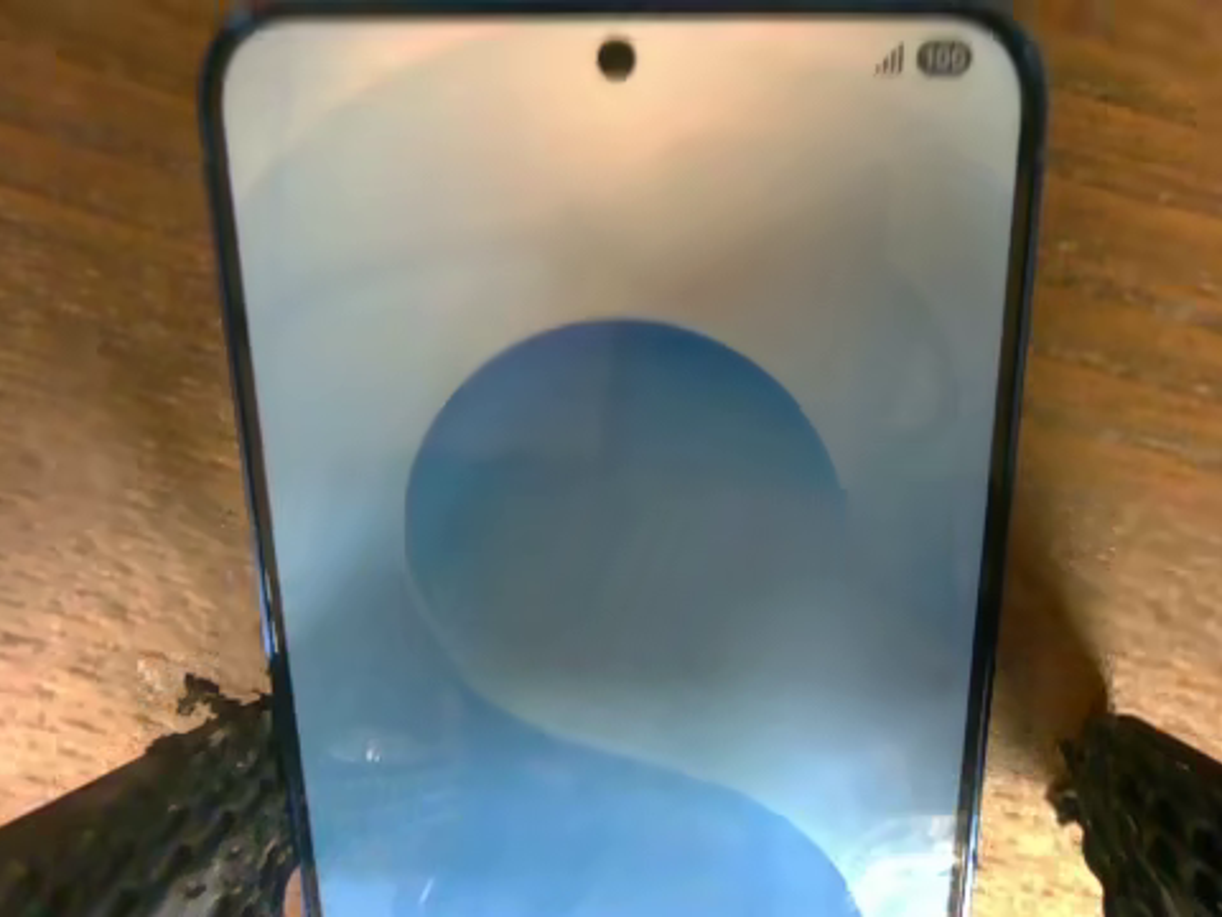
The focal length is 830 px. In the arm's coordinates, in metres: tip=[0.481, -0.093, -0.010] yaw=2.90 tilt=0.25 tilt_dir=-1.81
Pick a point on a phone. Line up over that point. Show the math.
Phone: at (619, 459)
Going straight down, the gripper lands at: (701, 752)
Gap right in the picture ≈ -0.008 m
Gap up in the picture ≈ 0.036 m
Picture right, in the arm's axes = (cos(yaw), sin(yaw)) = (cos(2.90), sin(2.90)) = (-0.971, 0.239)
Picture up, in the arm's axes = (-sin(yaw), cos(yaw)) = (-0.239, -0.971)
Move = gap right × picture right + gap up × picture up = -0.008 × (-0.971, 0.239) + 0.036 × (-0.239, -0.971) = (-0.001, -0.037) m
Target = tip + move = (0.481, -0.093) + (-0.001, -0.037) = (0.480, -0.130) m
Distance to move = √((-0.001)² + (-0.037)²) = 0.037 m
Lined up to begin with (within 0.02 m)? 0.037 ≥ 0.02, so no
